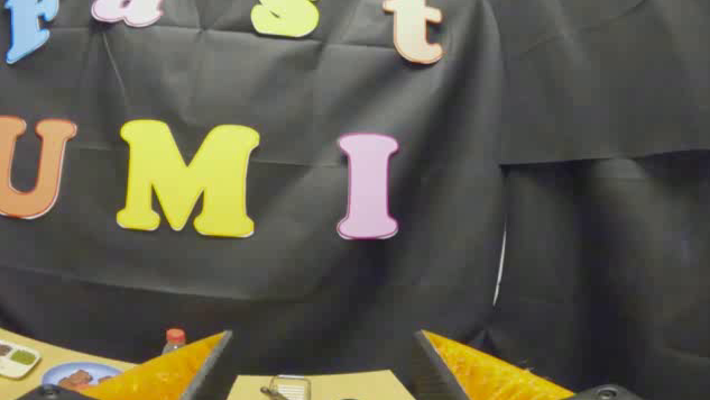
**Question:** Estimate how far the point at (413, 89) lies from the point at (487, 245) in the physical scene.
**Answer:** 0.560 m

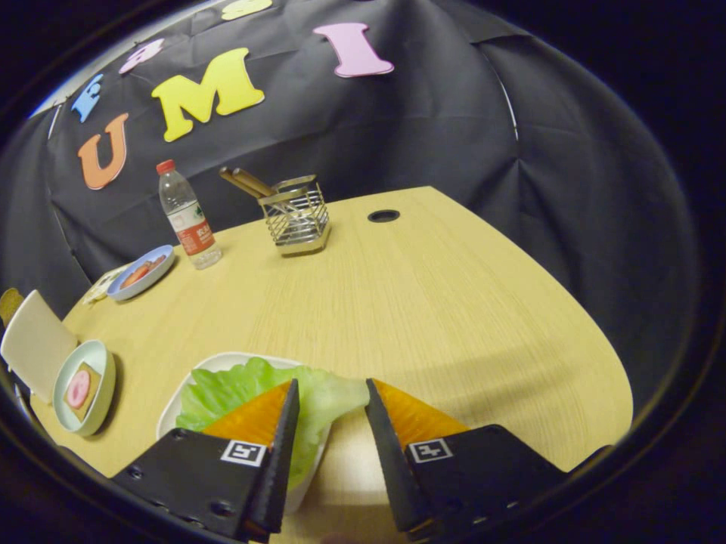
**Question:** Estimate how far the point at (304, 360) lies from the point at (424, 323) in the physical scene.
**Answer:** 0.102 m

